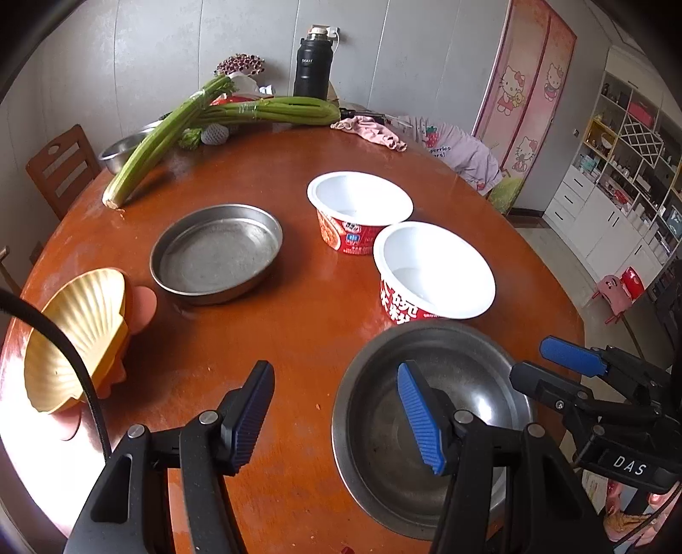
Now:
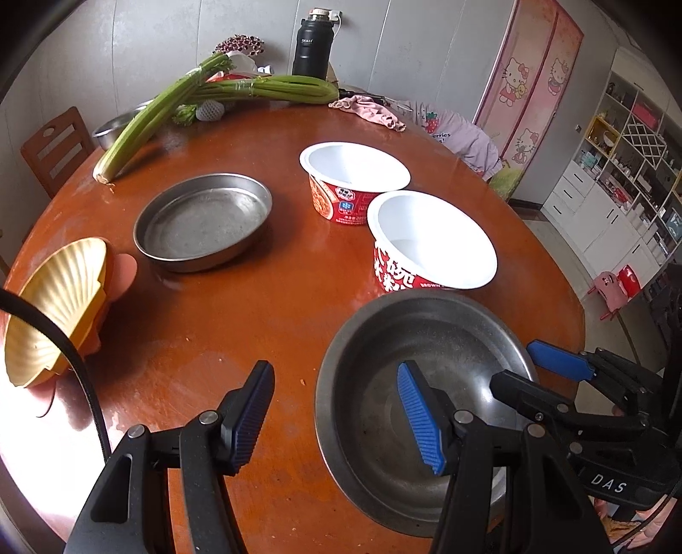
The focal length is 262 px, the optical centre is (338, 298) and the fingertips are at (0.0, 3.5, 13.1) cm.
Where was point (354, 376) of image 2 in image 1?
[365, 401]
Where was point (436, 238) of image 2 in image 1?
[438, 266]
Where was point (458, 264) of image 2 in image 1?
[458, 292]
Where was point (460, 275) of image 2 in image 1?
[460, 303]
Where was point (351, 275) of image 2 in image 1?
[359, 306]
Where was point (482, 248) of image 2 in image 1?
[480, 276]
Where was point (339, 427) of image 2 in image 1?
[352, 445]
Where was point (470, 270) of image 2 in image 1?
[470, 297]
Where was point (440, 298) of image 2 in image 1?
[441, 327]
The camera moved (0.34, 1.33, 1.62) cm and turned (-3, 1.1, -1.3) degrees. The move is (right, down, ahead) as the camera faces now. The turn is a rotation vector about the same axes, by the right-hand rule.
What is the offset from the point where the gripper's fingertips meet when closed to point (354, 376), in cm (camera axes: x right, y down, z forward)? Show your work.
Same point in image 1: (365, 401)
Lens distortion: too large to triangulate
Depth by eye: about 14.6 cm
Right of the camera: about 1.0 cm
Down from the camera: about 4.5 cm
From the fingertips = (right, down, depth) - fingertips = (1.0, 4.5, 14.6) - (0.0, 3.5, 13.1) = (1.0, 1.0, 1.5) cm
If I closed now, would that point be between the fingertips? maybe
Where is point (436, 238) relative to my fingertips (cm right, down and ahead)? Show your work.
Same point in image 1: (438, 266)
Lens distortion: too large to triangulate
Depth by eye: about 23.0 cm
Right of the camera: about 9.3 cm
Down from the camera: about -5.6 cm
From the fingertips = (right, down, depth) - fingertips = (9.3, -5.6, 23.0) - (0.0, 3.5, 13.1) = (9.3, -9.1, 9.9) cm
If I closed now, would that point be between the fingertips? no
